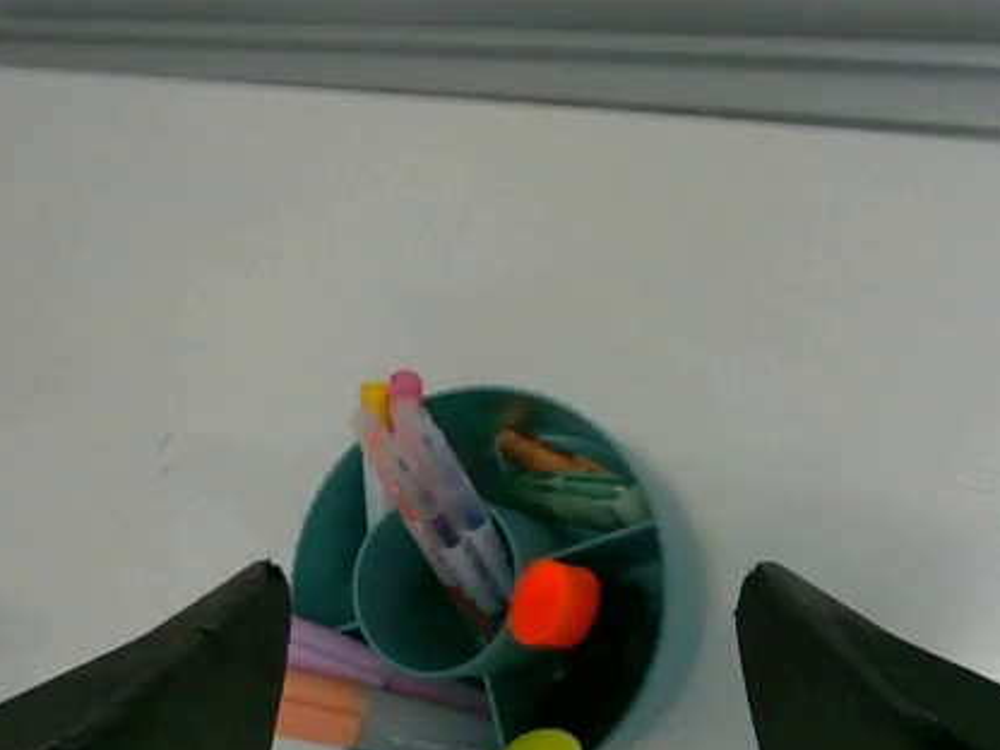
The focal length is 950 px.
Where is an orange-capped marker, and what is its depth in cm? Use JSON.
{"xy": [554, 606], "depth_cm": 28.3}
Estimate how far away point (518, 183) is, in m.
0.47
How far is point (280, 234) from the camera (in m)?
0.52
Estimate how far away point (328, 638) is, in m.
0.34
